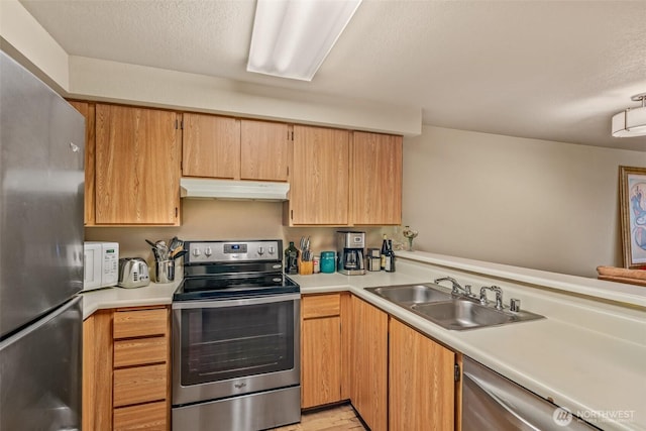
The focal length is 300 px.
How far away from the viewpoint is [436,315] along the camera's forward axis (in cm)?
183

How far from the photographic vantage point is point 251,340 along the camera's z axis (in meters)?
1.95

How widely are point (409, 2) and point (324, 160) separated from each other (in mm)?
1309

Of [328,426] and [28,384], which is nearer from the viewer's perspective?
[28,384]

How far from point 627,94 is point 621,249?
301 cm

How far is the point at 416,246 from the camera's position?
319cm

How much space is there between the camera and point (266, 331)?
198 centimetres

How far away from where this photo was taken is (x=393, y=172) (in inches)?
107

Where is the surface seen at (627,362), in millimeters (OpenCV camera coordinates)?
(1061, 514, 1047)

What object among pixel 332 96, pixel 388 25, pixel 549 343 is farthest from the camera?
pixel 332 96

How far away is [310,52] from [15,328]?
5.24 ft

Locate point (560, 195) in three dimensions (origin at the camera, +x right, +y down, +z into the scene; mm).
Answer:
(3124, -265, 3945)

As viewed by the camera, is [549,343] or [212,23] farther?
[212,23]

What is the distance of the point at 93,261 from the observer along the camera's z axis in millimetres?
1892

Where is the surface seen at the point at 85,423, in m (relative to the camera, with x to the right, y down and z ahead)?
(-1.21, 1.06, 1.53)

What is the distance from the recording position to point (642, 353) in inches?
43.7

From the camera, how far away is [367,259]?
277cm

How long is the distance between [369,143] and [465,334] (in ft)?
5.88

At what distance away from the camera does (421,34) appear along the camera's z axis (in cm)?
159

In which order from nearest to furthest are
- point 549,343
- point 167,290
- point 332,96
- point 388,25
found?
point 549,343 → point 388,25 → point 167,290 → point 332,96

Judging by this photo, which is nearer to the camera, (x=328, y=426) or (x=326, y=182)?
(x=328, y=426)

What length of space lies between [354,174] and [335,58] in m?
0.98

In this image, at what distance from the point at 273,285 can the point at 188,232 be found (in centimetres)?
88
